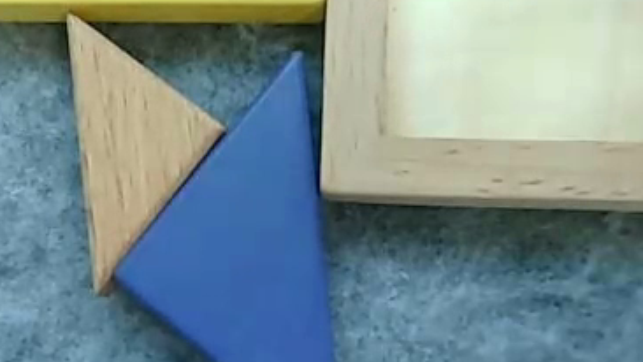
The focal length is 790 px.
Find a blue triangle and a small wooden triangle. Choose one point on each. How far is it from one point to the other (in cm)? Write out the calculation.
Blue triangle: pixel (231, 266), depth ≈ 12.7 cm
Small wooden triangle: pixel (144, 137), depth ≈ 13.0 cm
Difference in the image plane ≈ 2.5 cm
Depth difference = 13.0 − 12.7 = 0.3 cm
Straight-line distance = √(difference in the image plane² + depth difference²) = √(2.5² + 0.3²) = 2.5 cm
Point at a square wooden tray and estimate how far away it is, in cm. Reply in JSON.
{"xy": [559, 32], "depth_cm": 13.0}
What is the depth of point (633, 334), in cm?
12.9
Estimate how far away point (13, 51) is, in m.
0.142
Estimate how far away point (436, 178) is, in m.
0.124
